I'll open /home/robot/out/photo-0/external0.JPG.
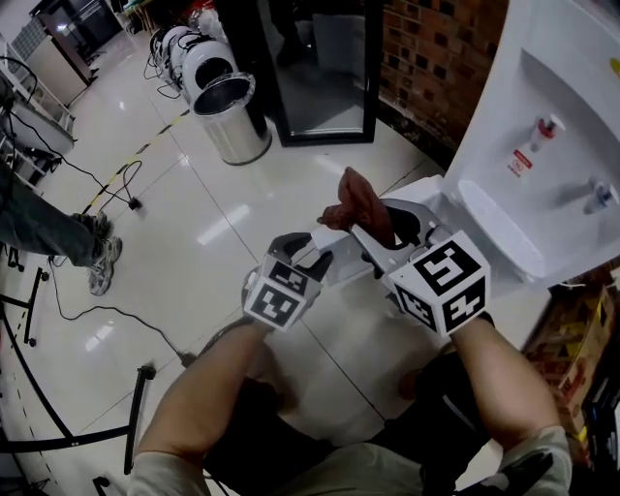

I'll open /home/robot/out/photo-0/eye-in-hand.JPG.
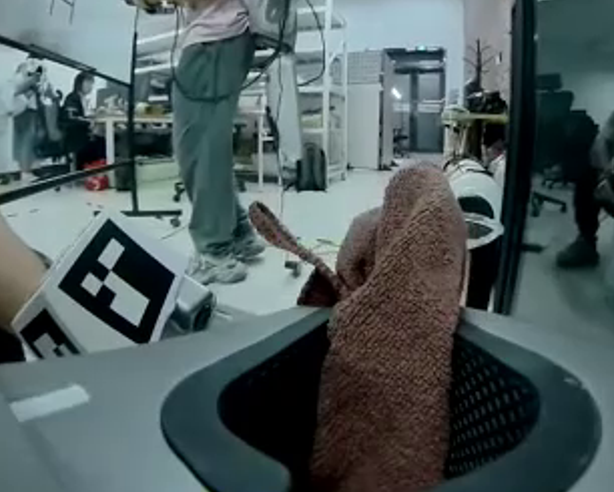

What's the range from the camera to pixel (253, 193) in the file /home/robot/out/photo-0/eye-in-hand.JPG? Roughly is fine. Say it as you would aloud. one hundred four inches
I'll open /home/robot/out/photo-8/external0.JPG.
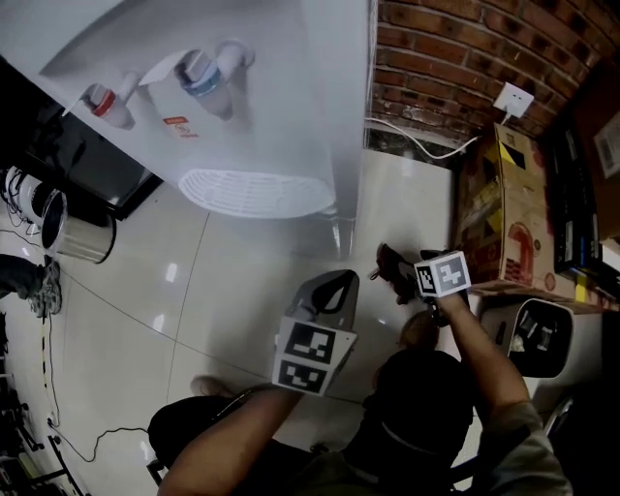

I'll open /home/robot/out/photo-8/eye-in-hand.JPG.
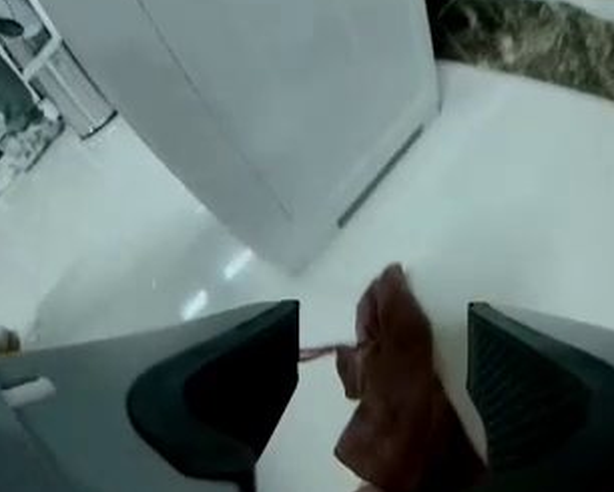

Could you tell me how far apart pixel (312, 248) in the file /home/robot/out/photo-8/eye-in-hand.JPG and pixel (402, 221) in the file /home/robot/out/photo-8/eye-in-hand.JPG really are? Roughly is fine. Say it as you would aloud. four inches
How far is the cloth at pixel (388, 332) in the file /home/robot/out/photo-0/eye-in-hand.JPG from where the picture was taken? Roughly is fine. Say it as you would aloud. four inches
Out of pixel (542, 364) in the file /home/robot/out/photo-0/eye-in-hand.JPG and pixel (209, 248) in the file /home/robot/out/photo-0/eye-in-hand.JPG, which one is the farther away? pixel (209, 248) in the file /home/robot/out/photo-0/eye-in-hand.JPG
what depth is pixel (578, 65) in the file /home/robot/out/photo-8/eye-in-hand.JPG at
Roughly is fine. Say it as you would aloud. nine inches
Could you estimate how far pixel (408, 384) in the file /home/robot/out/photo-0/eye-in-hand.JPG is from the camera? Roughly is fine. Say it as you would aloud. three inches
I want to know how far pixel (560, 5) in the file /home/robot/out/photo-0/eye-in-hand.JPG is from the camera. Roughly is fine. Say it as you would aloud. thirteen inches
